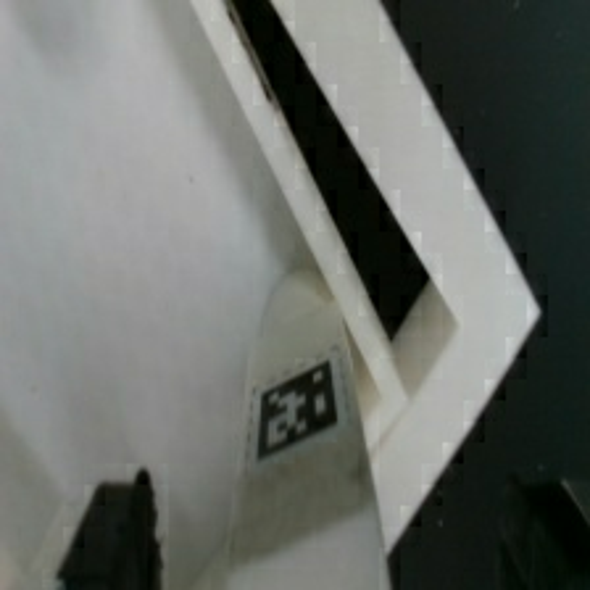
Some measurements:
Between the spot at (557, 362) and the spot at (406, 219), which is at greater depth?
=> spot at (557, 362)
what is distance between the spot at (406, 219) and the spot at (541, 96)
Answer in cm. Leave out the unit.
=> 6.7
how much behind the spot at (335, 564) is the spot at (541, 96)
Answer in cm. Leave out the unit.
=> 7.7
Of the spot at (259, 428) and the spot at (175, 449), which is a longer way from the camera?
=> spot at (175, 449)
Using depth, how far is the spot at (259, 428) from the spot at (175, 449)? Answer in cm. Leave out the unit.
=> 8.3
Find the real distance, not the image one, between the spot at (557, 362) and the spot at (335, 564). Answer in cm. Leave out the unit.
=> 14.5
